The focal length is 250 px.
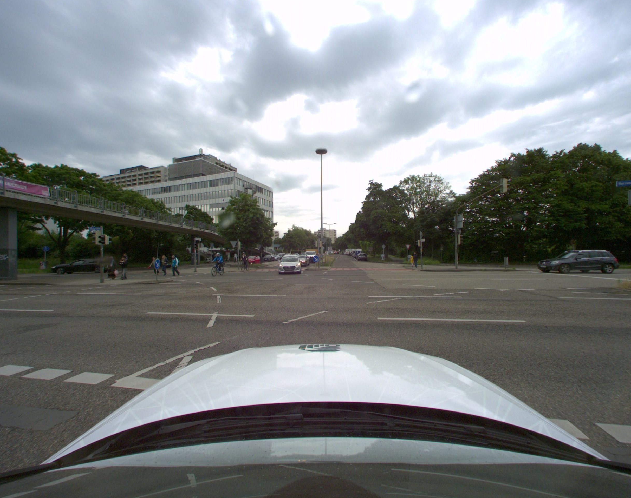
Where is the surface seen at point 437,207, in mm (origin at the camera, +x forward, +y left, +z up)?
(38759, -18804, 6308)

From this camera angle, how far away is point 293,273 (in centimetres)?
1986

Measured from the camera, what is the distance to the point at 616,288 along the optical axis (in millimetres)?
9355

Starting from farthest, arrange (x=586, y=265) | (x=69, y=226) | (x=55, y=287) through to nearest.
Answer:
(x=69, y=226)
(x=586, y=265)
(x=55, y=287)

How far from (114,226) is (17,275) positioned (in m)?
14.6

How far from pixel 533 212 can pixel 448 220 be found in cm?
1074

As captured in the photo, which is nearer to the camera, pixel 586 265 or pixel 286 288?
pixel 286 288

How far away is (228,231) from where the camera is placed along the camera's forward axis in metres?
29.8

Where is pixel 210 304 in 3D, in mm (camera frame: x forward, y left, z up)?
(7203, 3012, -1554)

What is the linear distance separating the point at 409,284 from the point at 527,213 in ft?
95.0

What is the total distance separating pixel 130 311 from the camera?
6.47m

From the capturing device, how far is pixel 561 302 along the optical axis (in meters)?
6.82

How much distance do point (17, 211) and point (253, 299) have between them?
2113cm

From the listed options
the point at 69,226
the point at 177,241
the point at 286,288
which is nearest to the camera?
the point at 286,288

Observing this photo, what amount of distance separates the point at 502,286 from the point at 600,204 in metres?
28.9

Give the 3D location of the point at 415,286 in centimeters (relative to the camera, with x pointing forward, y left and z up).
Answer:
(1027, -408, -153)

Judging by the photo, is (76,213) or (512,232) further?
(512,232)

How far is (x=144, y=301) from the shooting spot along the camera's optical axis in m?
7.82

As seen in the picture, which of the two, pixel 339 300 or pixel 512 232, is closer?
pixel 339 300

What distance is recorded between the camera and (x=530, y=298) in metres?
7.40

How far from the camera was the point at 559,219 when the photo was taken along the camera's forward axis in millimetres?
26984

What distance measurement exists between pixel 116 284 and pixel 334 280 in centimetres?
1162

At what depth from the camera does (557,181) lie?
90.1ft
